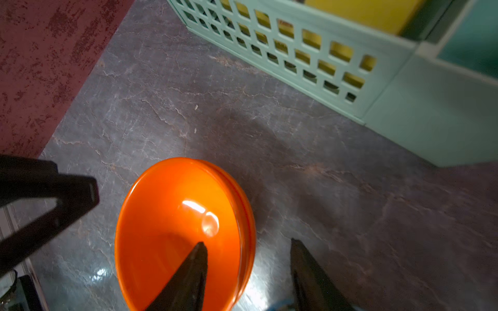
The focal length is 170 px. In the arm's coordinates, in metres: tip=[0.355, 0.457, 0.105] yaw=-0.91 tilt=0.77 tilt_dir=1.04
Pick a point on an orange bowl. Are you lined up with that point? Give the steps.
Orange bowl: pixel (185, 205)
Where the gripper would land if it went straight down: (254, 244)
Offset right in the image ≈ -0.074 m
Offset up in the image ≈ 0.020 m
Image right, in the arm's axes = (cos(yaw), sin(yaw)) = (cos(-0.91), sin(-0.91)) = (0.614, -0.790)
Image up, in the arm's axes = (-sin(yaw), cos(yaw)) = (0.790, 0.614)
Move = offset right × image right + offset up × image up = -0.074 × (0.614, -0.790) + 0.020 × (0.790, 0.614) = (-0.030, 0.071) m
Target = tip + move = (0.355, 0.457) + (-0.030, 0.071) = (0.325, 0.528) m
Distance to move = √((-0.030)² + 0.071²) = 0.077 m
Lined up (within 0.02 m)? 0.077 ≥ 0.02, so no
